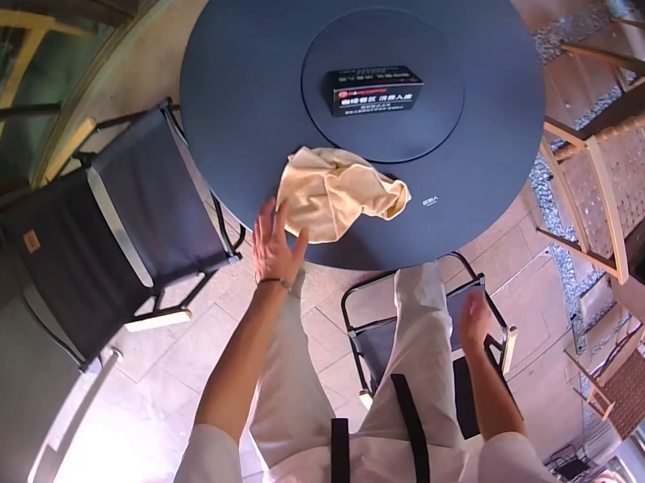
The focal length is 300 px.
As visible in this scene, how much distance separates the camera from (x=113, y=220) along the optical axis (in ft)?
2.40

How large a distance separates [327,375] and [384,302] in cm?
46.6

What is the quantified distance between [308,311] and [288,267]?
30.27 inches

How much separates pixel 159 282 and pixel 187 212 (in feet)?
0.87

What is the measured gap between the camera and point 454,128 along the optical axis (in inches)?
20.71

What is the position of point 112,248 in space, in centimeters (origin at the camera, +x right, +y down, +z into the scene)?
(-63.0, 1.1, 72.1)

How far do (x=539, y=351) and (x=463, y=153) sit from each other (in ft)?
5.45

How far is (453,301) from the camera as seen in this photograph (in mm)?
838

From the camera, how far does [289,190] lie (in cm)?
54.6

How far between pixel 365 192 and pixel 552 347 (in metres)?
1.84

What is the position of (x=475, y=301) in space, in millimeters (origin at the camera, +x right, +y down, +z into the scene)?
(332, 130, 575)

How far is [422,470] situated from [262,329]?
359mm

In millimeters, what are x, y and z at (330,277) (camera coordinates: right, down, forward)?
(29, 141, 1162)

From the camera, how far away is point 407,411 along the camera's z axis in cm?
46.9

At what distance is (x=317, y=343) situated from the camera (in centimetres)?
126.2

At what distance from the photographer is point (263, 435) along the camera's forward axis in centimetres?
43.2

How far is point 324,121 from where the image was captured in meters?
0.53

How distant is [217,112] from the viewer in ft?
2.97
